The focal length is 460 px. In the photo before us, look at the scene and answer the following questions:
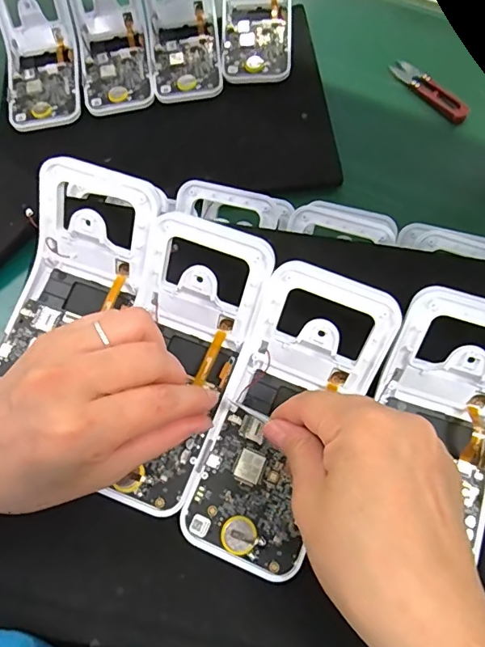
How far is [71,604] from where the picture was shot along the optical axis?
0.262 meters

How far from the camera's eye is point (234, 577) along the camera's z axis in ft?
0.852

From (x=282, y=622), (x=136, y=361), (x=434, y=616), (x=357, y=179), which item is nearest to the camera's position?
(x=434, y=616)

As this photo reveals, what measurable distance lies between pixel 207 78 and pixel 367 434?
43.6 centimetres

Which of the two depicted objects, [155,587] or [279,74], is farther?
[279,74]

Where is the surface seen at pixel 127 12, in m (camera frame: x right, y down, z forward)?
(-0.129, -0.349, 0.517)

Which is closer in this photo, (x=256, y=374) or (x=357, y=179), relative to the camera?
(x=256, y=374)

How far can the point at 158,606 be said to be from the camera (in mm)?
260

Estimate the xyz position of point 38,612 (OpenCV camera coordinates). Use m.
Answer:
(-0.116, 0.165, 0.263)

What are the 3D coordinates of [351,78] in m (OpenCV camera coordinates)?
(0.117, -0.264, 0.497)

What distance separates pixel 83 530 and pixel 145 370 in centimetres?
12.2

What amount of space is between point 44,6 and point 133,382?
0.500 m

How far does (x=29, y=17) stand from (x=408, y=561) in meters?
0.614

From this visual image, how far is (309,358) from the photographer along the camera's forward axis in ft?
0.923

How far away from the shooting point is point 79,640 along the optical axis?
256mm

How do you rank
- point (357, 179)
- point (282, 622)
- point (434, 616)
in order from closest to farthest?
point (434, 616), point (282, 622), point (357, 179)

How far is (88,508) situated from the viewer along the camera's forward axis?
0.273m

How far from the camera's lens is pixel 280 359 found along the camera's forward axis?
285 millimetres

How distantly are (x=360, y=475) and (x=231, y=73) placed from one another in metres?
0.454

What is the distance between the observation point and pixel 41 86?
494 mm

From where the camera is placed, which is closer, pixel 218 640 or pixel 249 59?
pixel 218 640

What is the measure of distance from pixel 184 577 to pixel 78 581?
2.42 inches

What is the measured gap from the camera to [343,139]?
0.466 m
